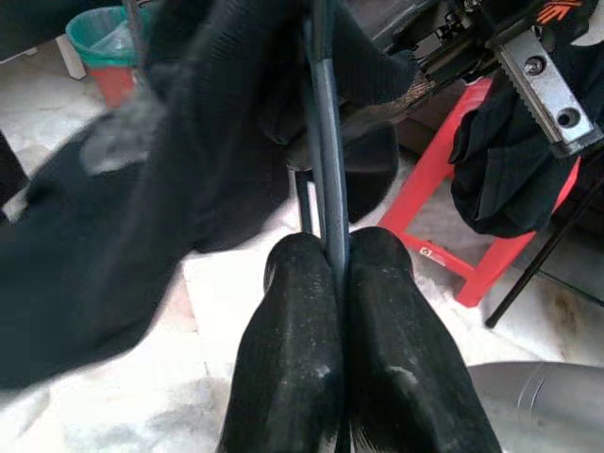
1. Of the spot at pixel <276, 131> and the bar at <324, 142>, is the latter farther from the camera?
no
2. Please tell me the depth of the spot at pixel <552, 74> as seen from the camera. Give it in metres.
about 0.129 m
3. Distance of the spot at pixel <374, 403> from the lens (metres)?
about 0.059 m
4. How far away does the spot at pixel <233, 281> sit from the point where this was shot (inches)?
about 37.4 in
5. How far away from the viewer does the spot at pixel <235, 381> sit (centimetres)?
about 6.1 cm
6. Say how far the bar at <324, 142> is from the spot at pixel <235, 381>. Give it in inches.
about 2.1 in
